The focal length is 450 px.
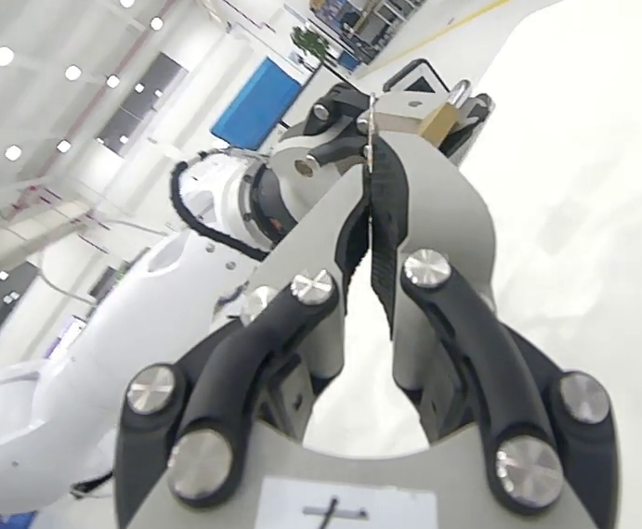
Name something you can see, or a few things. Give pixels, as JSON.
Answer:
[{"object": "key", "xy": [371, 118]}]

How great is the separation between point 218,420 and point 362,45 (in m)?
6.699

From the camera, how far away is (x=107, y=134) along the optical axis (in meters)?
6.711

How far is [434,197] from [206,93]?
7180mm

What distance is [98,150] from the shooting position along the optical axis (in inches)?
267.10

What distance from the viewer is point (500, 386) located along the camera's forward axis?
0.081 m

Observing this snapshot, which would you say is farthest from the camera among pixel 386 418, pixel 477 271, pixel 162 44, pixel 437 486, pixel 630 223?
pixel 162 44

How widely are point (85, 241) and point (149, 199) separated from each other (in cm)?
117.5

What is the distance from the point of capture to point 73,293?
698.8 centimetres

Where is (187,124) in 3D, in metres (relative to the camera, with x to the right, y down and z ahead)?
(-2.076, -2.169, 6.653)

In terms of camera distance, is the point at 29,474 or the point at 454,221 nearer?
the point at 454,221

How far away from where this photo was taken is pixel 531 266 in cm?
34.3

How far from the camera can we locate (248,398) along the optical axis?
84 mm

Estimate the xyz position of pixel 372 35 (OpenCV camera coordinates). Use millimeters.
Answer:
(754, -3319, 5878)

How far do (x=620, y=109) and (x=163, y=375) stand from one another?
392 mm

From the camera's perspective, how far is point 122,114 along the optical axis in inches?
260.08

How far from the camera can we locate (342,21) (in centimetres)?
570.2

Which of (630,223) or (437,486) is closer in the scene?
(437,486)
